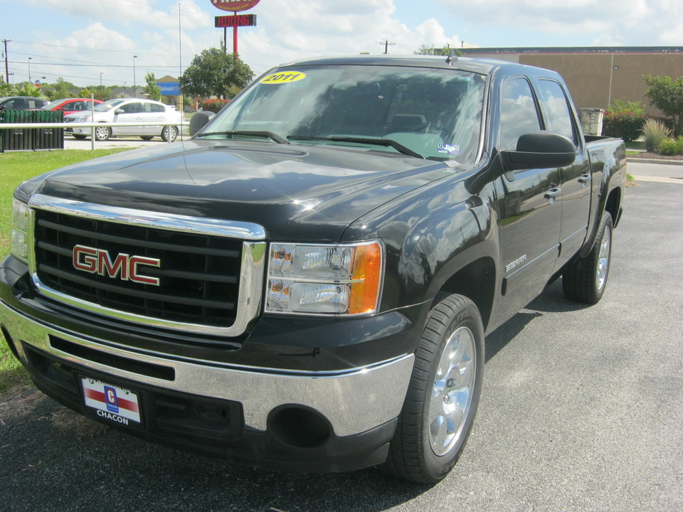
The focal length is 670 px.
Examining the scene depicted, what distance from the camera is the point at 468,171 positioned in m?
3.18

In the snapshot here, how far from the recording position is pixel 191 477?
294 centimetres

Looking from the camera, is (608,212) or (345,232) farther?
(608,212)

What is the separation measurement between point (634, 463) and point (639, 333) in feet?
7.03

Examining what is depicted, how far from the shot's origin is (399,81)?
3.79 meters

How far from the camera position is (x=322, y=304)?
2.29 m

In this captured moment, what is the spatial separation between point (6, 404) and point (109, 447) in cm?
80

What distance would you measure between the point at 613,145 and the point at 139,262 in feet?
15.6

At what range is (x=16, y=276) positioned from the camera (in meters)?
2.87

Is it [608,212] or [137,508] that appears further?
[608,212]

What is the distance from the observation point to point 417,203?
262 cm

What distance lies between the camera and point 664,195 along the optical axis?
14148 millimetres

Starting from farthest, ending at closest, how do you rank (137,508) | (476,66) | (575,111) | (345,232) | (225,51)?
1. (225,51)
2. (575,111)
3. (476,66)
4. (137,508)
5. (345,232)

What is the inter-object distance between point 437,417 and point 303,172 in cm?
119

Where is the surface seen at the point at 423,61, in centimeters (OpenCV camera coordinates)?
(49, -116, 398)

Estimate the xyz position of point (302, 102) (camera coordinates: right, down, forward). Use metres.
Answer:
(-0.23, -0.90, 3.91)

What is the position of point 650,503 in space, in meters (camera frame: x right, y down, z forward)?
(1.31, 1.05, 2.84)

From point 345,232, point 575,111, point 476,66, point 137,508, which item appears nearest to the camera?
point 345,232

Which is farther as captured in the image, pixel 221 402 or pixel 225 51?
pixel 225 51

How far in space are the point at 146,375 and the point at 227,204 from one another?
68cm

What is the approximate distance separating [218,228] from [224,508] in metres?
1.20

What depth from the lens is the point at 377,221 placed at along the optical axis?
2.37m

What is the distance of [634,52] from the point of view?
170ft
